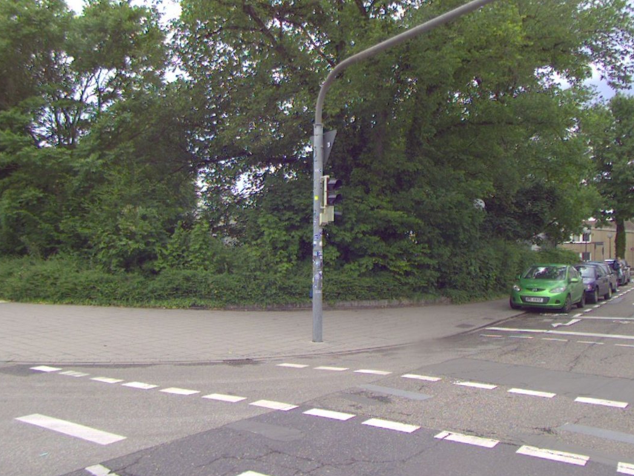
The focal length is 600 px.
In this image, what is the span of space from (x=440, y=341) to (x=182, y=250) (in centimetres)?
897

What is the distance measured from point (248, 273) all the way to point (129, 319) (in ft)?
16.4

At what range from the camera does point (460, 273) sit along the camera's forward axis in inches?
856

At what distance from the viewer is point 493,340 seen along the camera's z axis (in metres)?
11.7

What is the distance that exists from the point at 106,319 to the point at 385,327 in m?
6.13

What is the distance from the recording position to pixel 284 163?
74.7ft

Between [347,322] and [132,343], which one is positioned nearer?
[132,343]

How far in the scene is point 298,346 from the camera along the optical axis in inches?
413

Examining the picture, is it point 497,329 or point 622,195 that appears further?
point 622,195

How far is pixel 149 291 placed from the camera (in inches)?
651

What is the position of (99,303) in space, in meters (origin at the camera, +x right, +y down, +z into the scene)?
(-5.68, 1.64, 15.08)

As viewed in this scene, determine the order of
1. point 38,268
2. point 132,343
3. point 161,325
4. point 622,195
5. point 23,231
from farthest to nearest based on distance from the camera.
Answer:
point 622,195 > point 23,231 > point 38,268 > point 161,325 > point 132,343

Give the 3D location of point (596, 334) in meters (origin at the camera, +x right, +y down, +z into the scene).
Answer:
(5.65, 1.88, 12.58)

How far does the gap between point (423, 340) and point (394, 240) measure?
26.6 feet

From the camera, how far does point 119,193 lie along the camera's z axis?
59.6 ft

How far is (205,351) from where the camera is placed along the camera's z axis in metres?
9.69

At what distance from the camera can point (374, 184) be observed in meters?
20.7

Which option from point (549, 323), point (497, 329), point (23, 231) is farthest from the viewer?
point (23, 231)

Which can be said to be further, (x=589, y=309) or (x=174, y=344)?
(x=589, y=309)

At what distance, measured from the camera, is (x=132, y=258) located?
1761cm

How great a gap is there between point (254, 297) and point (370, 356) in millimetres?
8113

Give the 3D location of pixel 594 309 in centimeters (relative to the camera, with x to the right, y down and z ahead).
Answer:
(806, 202, 1809)

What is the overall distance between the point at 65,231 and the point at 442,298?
42.0 feet
